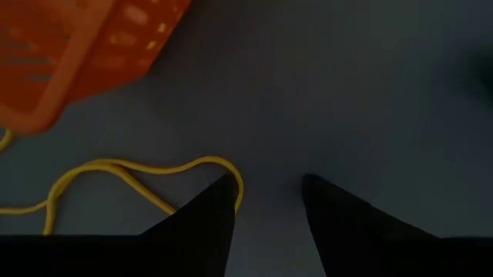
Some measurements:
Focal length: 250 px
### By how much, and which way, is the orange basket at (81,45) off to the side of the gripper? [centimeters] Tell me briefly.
Something like 4.4 cm to the left.

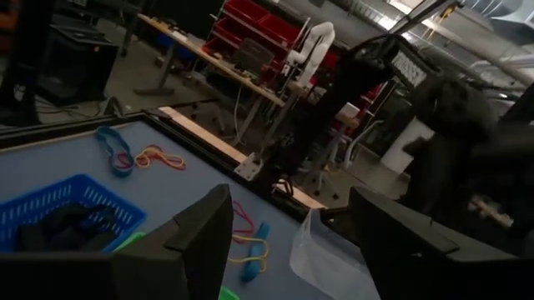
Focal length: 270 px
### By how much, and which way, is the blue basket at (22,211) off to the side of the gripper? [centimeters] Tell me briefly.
Something like 28.7 cm to the left.

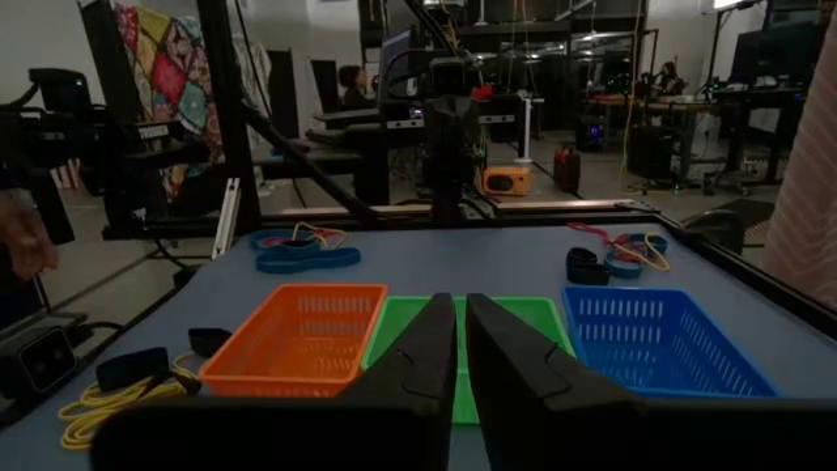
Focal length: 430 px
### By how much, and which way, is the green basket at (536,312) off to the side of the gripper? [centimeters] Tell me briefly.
Something like 9.3 cm to the right.

